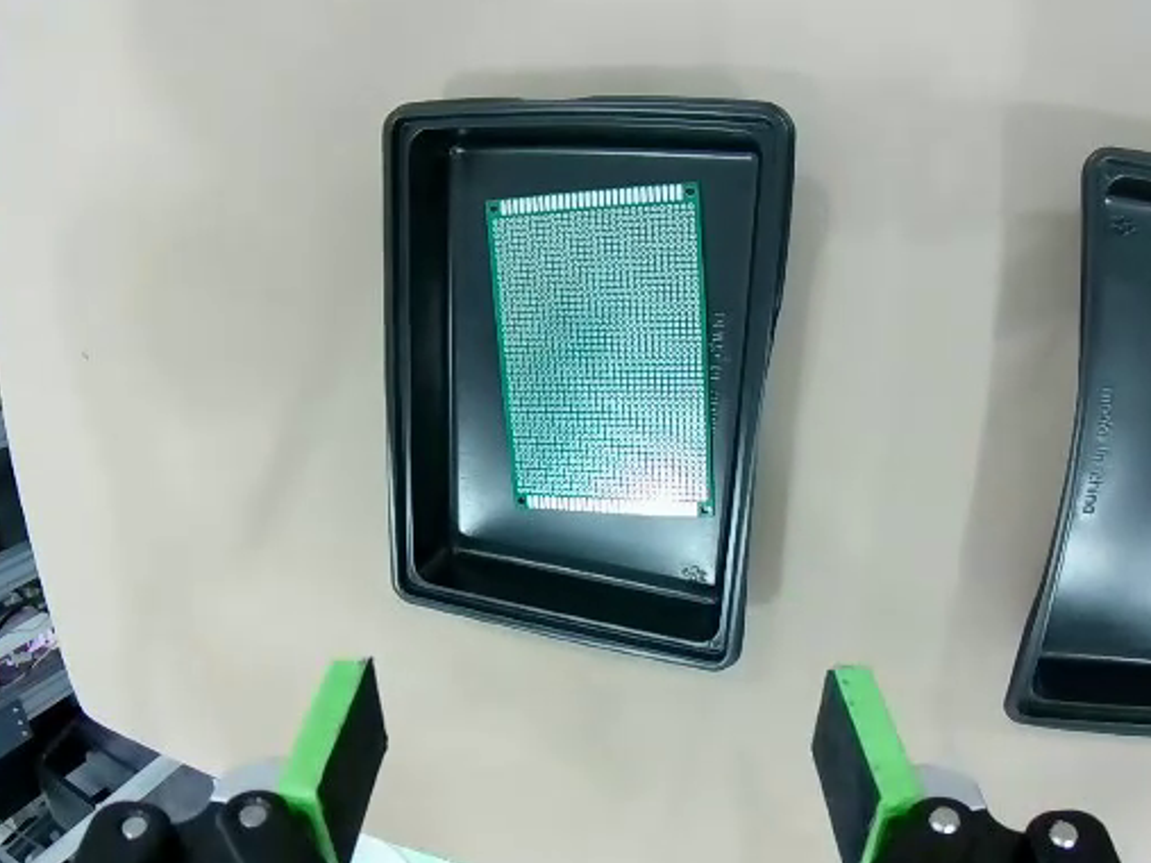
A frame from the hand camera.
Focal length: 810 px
* **the green BCB width, estimated:** 8.1 centimetres
* **the green BCB overall length:** 12.0 centimetres
* **range to the green BCB:** 29.3 centimetres
